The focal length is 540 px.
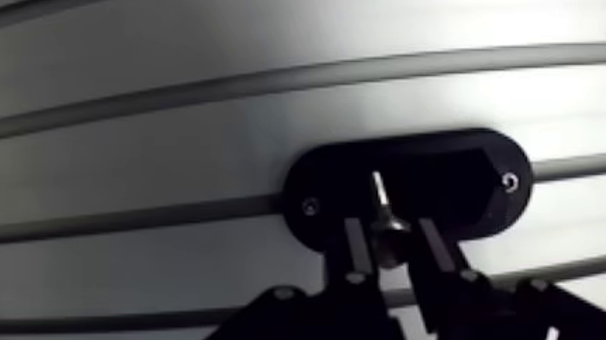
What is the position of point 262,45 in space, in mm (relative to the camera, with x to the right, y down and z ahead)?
(-16, -49, 209)

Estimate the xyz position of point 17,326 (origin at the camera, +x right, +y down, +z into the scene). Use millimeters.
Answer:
(-149, 81, 245)

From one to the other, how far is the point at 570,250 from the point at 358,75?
0.413 ft

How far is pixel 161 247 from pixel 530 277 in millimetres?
169

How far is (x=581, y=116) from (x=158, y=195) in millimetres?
185

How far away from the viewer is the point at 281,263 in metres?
0.23

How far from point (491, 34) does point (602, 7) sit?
0.06 m

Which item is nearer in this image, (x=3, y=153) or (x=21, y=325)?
(x=3, y=153)

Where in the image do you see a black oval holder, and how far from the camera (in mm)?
(461, 174), 207 mm

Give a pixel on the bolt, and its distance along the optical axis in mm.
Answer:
[379,202], 190 mm

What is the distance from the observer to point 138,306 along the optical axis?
0.771ft

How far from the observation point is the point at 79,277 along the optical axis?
0.23 m

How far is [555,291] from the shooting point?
12.7cm

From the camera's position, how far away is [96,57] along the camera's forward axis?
210 mm

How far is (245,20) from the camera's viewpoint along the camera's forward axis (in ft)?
0.68

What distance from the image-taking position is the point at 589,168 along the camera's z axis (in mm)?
224

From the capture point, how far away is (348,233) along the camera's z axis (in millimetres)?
167

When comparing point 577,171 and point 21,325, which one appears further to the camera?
point 21,325
